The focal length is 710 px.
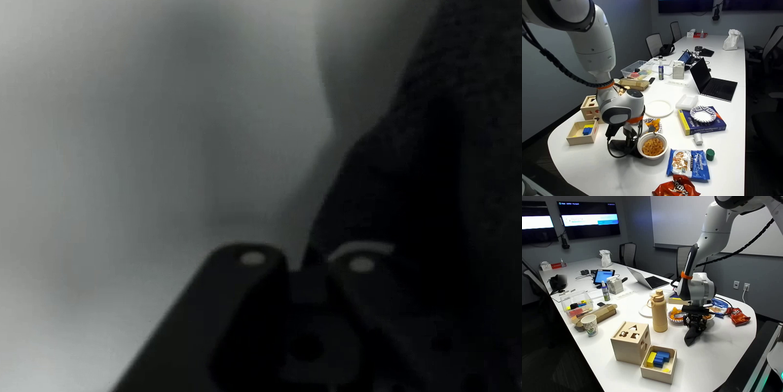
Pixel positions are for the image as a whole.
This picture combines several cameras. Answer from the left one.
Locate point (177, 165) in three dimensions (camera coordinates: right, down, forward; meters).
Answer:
(-0.019, -0.008, 0.175)

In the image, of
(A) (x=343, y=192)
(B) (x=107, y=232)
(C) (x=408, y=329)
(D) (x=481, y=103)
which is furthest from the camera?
(B) (x=107, y=232)

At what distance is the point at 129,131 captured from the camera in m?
0.175

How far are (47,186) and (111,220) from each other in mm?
17

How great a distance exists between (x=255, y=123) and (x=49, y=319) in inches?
2.75

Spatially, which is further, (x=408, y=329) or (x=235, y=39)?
(x=235, y=39)

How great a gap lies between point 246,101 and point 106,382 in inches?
3.09

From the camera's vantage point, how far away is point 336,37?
0.164m

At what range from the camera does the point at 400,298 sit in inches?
4.43

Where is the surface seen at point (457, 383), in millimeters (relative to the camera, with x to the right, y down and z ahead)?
(24, 23, 85)

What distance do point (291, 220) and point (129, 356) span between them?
53 mm

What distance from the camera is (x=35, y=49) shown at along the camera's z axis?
0.173m

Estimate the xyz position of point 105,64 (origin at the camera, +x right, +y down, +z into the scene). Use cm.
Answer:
(-3.5, -3.1, 17.2)

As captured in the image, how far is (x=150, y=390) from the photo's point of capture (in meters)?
0.097

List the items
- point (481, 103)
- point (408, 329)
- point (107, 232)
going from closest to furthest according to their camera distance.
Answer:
point (408, 329), point (481, 103), point (107, 232)

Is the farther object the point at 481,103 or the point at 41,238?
the point at 41,238

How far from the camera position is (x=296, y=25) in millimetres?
165

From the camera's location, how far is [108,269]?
0.183 meters

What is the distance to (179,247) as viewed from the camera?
180 mm

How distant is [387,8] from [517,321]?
0.076 metres

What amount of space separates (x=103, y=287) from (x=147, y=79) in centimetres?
5.2

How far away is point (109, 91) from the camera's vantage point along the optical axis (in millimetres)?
173

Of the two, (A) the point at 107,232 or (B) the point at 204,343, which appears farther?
(A) the point at 107,232
